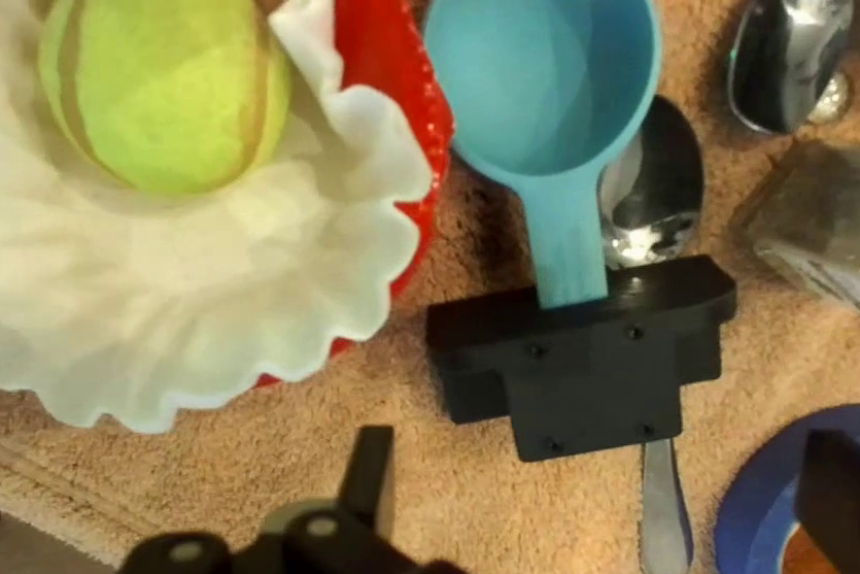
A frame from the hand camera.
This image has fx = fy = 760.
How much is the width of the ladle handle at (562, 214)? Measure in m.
roughly 0.022 m
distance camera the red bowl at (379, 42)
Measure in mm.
roughly 196 mm
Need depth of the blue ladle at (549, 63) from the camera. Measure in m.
roughly 0.234 m
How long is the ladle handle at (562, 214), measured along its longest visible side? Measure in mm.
roughly 40 mm
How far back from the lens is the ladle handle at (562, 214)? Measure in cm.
roughly 23.2 cm
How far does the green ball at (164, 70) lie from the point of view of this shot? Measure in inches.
roughly 7.1 in
